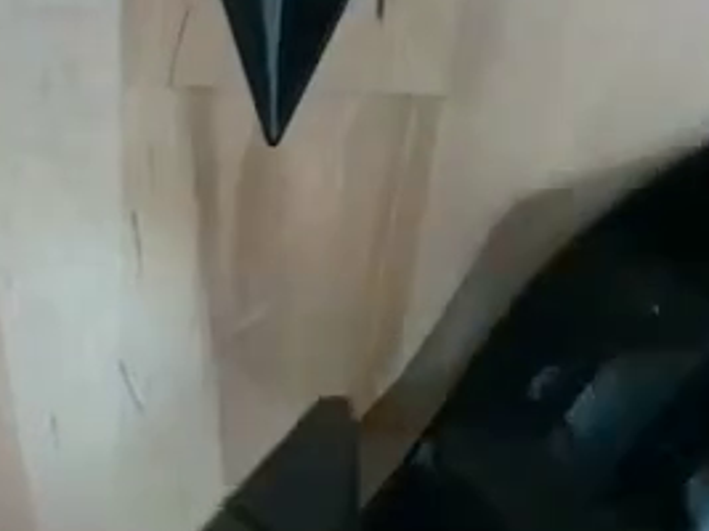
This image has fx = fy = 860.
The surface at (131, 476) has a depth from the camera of 0.130 meters.
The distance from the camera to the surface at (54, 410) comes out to 0.120 meters.
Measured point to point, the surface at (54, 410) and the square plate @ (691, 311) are 0.094 meters apart.
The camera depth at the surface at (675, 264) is 0.132 meters.
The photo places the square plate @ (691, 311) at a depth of 0.130 meters.
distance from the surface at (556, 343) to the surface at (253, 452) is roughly 0.050 meters
